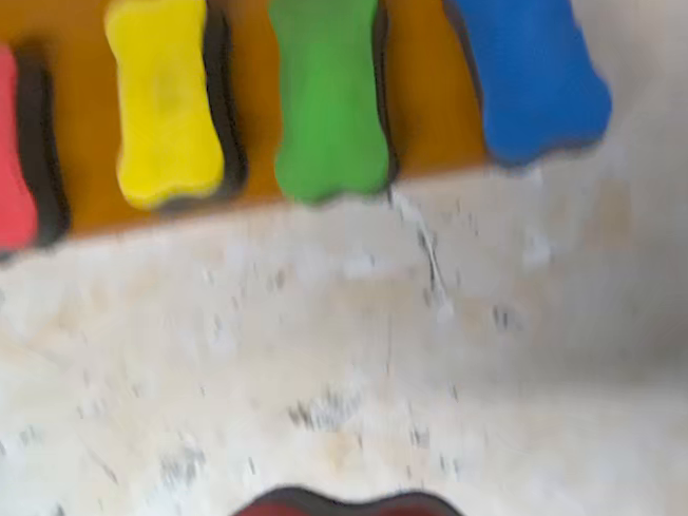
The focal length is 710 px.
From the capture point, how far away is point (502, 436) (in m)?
0.23

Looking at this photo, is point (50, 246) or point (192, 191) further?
point (50, 246)

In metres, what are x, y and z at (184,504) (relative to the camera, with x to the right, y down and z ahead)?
(-0.055, 0.078, 0.245)

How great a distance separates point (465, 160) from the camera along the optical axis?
0.23 metres

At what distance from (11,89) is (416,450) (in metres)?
0.18

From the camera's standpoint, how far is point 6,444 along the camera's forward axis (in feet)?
0.86

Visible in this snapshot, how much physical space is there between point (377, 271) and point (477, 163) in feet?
0.15

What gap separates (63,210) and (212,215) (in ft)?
0.18

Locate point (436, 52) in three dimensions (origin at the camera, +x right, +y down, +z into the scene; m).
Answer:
(0.031, -0.066, 0.240)

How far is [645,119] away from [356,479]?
0.14m

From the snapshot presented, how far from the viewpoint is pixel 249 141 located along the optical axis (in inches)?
9.77

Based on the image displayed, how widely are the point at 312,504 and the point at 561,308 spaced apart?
0.534 ft

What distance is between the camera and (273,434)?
242 mm

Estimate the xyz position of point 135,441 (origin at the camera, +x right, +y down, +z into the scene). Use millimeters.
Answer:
(-73, 60, 251)

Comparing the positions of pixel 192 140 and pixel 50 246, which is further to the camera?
pixel 50 246

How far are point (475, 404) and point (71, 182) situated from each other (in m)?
0.16

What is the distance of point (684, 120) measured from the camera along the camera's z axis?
0.23 m

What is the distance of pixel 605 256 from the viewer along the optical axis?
0.23m

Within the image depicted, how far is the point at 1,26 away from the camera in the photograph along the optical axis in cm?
27.4

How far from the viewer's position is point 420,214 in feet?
0.79
